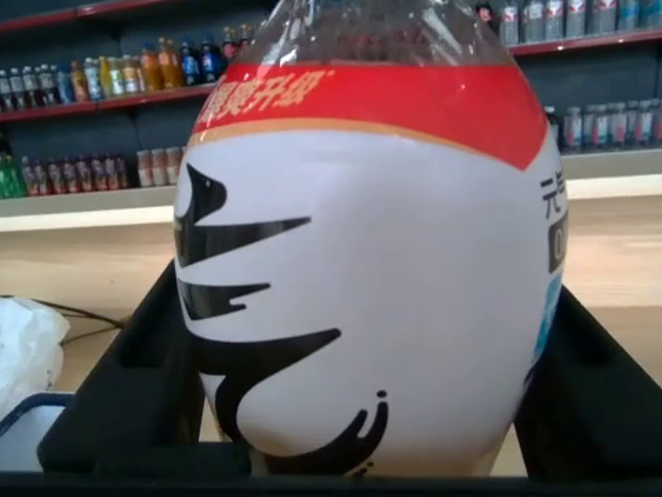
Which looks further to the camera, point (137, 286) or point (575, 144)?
point (575, 144)

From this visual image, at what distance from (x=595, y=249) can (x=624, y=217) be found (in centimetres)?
4.5

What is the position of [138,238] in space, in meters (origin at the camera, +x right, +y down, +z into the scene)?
(-0.279, -0.015, 0.648)

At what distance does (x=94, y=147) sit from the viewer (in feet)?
6.92

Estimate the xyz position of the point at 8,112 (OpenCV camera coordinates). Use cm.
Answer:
(-137.9, -58.2, 188.4)

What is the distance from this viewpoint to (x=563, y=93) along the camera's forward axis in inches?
70.33

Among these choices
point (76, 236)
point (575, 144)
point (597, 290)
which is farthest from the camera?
point (575, 144)

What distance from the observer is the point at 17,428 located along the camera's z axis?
32.9cm

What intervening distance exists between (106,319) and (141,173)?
1607mm

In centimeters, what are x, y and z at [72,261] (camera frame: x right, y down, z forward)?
(-39.9, 2.0, 68.5)

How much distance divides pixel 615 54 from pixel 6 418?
207.9 centimetres

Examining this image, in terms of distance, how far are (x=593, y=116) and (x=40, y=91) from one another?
2.25 metres

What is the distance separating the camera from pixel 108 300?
691 millimetres

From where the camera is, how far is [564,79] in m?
1.76

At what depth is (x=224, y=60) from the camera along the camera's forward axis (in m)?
1.90

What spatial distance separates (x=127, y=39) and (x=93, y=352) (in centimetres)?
185.6

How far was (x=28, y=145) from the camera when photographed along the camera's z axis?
2.10 meters

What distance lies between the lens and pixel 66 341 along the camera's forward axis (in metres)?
0.59

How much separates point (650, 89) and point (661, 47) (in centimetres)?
14.3

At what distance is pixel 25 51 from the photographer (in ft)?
6.51

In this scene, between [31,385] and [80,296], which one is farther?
[80,296]

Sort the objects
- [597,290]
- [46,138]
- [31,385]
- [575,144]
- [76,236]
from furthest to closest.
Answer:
[46,138], [575,144], [76,236], [597,290], [31,385]

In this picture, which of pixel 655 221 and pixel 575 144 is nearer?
pixel 655 221
